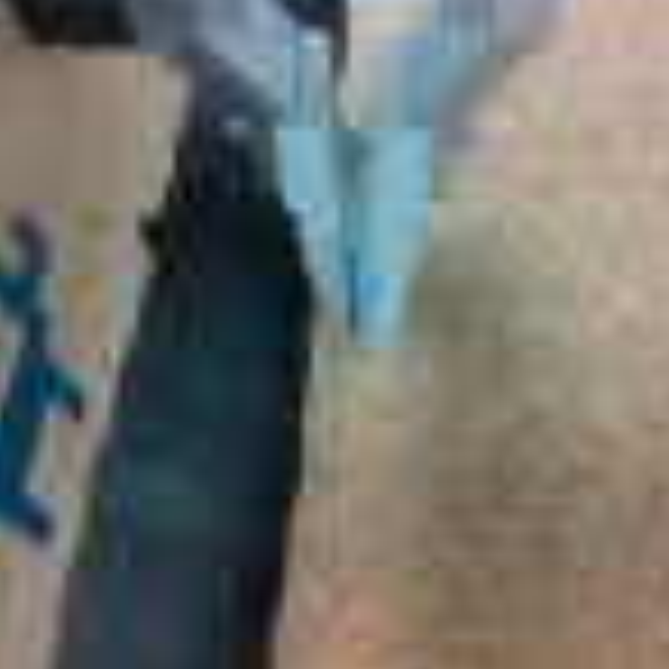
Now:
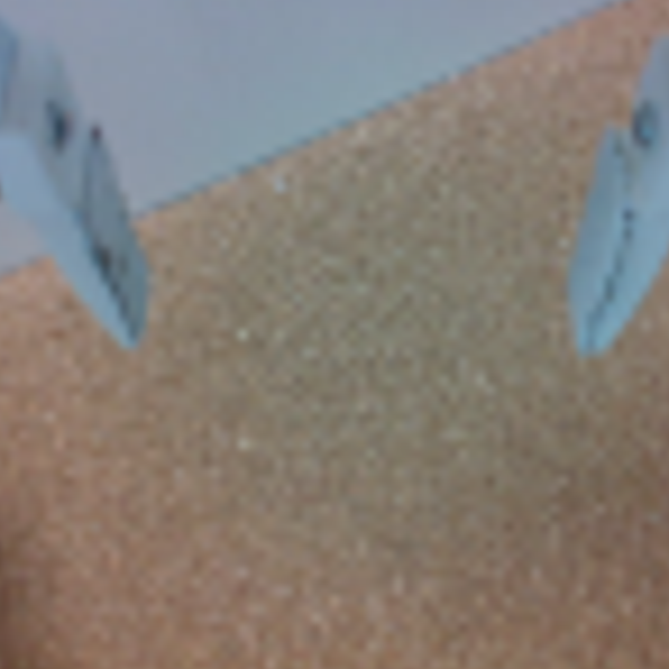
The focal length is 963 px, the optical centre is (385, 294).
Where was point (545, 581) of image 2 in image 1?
out of view
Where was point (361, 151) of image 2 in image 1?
out of view
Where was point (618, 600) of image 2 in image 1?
out of view
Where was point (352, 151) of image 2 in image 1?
out of view
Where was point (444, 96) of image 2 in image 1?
out of view
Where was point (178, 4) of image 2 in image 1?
out of view
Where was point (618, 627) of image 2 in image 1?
out of view
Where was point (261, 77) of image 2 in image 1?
out of view
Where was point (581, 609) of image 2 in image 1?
out of view
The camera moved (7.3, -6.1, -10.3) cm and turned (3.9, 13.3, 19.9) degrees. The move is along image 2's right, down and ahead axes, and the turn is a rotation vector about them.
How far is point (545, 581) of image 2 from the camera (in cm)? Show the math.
Match in image 1: out of view, so can't triangulate
Estimated depth ≈ 36.2 cm
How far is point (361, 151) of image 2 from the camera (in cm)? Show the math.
Match in image 1: out of view, so can't triangulate
Estimated depth ≈ 49.6 cm
